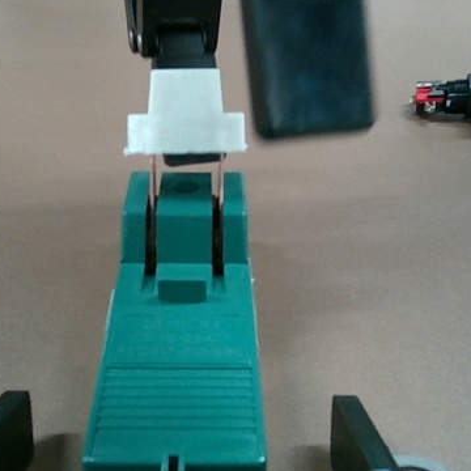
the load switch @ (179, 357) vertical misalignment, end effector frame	Up: 0.03 meters
